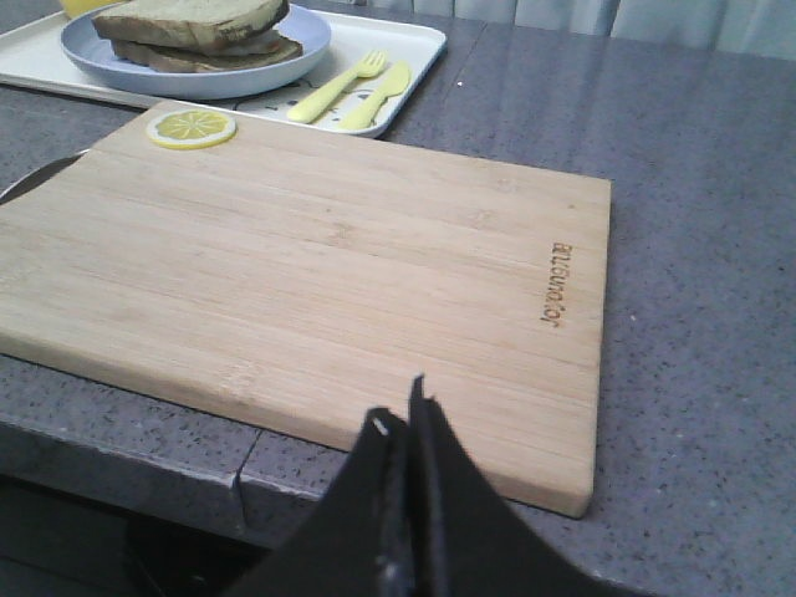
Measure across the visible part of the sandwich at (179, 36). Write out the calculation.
Physical size: about 15.1 cm
Edge pixels: (100, 36), (284, 36)
Apparent size = 284 - 100 = 184 px
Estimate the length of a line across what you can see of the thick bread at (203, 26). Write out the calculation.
Physical size: about 15.2 cm
Edge pixels: (95, 26), (271, 26)
Apparent size = 271 - 95 = 176 px
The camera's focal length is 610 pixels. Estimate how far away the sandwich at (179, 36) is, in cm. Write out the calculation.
Depth = focal length * physical size / apparent size = 610 * 15.1 / 184 = 50.1 cm
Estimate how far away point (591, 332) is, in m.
0.286
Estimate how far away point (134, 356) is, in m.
0.264
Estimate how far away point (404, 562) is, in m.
0.099
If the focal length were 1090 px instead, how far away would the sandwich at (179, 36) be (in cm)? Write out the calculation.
Depth = focal length * physical size / apparent size = 1090 * 15.1 / 184 = 89.5 cm
